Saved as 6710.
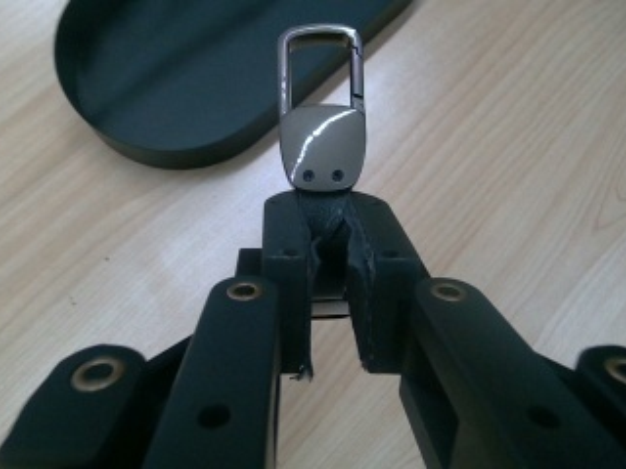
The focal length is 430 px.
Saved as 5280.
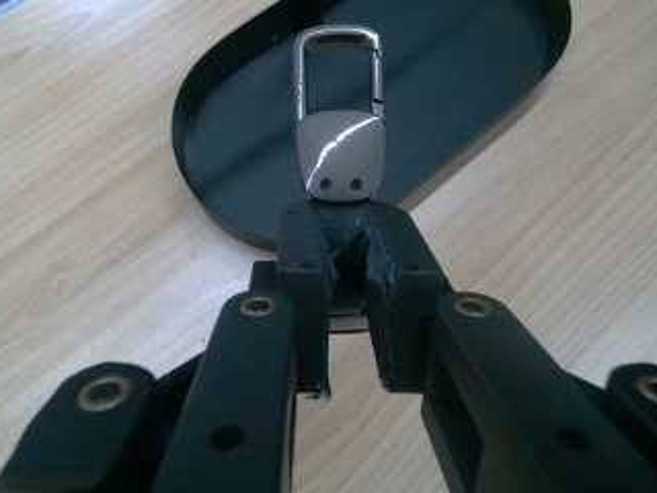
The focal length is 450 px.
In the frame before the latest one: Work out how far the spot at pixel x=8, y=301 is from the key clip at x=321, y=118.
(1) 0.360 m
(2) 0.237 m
2
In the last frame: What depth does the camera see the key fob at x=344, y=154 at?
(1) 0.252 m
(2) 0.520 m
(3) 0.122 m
3
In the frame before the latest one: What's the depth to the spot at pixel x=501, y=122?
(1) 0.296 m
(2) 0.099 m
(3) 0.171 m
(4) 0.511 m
1
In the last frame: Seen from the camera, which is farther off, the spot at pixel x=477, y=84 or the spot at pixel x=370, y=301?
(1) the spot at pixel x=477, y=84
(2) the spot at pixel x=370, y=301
1
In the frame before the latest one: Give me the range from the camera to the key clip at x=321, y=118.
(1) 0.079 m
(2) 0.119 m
2
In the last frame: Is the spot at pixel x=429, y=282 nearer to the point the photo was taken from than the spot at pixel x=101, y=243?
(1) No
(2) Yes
2
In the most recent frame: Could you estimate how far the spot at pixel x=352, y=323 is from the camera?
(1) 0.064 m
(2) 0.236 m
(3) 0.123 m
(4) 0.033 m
3
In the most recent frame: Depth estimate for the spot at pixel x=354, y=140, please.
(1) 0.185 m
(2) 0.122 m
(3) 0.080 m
2
